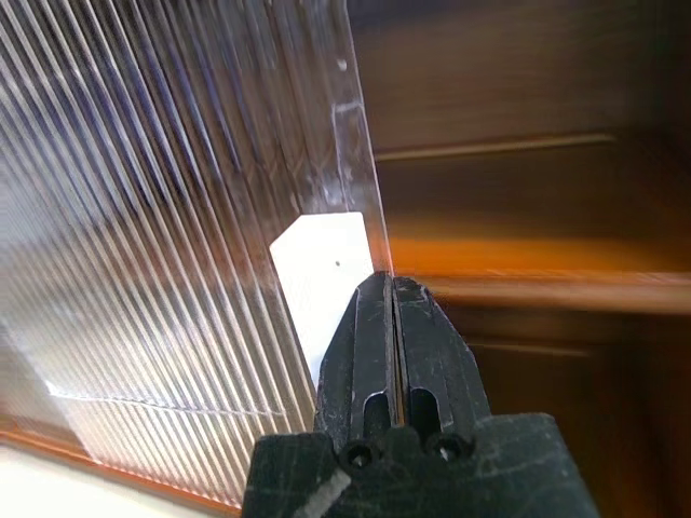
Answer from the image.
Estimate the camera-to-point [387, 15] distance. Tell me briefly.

It's roughly 116 millimeters from the lens.

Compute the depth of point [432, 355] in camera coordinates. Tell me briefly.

Around 78 millimeters.

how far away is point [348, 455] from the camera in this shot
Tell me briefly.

Close to 62 millimeters.

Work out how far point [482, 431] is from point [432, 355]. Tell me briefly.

Around 18 millimeters.

